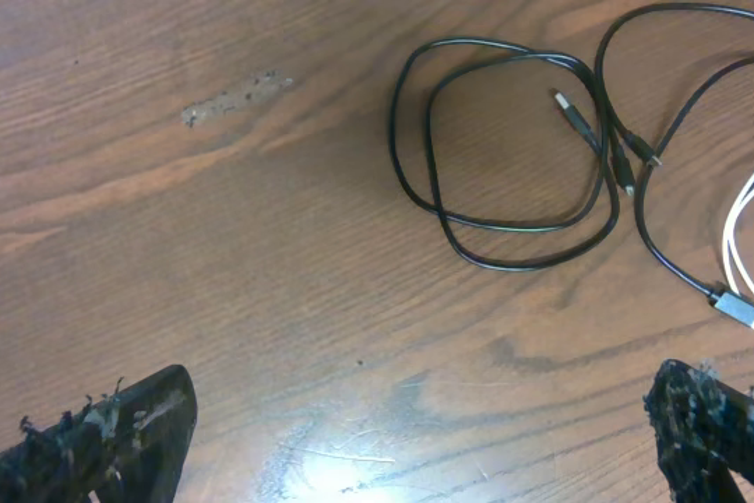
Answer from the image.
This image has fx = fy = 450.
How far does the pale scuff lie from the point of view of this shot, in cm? 32.2 centimeters
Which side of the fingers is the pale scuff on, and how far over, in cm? 13.3 centimeters to the left
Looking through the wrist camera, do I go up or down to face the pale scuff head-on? up
